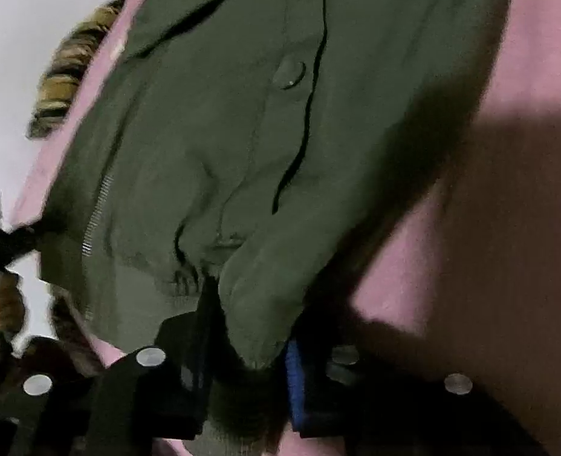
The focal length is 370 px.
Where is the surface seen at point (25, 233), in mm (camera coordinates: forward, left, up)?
(356, 287, -11)

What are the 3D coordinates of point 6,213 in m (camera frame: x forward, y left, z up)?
(0.948, 0.853, 0.028)

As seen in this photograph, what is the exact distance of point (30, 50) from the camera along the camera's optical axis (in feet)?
3.090

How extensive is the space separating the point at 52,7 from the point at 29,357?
1229 millimetres

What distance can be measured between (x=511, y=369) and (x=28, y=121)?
1.300m

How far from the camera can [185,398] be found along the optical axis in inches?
3.00

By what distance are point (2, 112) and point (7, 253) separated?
918mm

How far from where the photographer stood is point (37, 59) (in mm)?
965

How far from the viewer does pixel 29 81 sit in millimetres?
957

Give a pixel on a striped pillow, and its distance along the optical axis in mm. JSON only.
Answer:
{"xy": [68, 75], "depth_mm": 768}

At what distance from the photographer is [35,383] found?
66 millimetres

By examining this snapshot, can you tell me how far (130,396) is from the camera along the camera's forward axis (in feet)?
0.224

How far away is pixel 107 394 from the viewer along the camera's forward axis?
6.8cm

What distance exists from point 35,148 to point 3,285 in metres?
0.923

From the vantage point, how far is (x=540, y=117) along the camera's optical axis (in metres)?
0.099
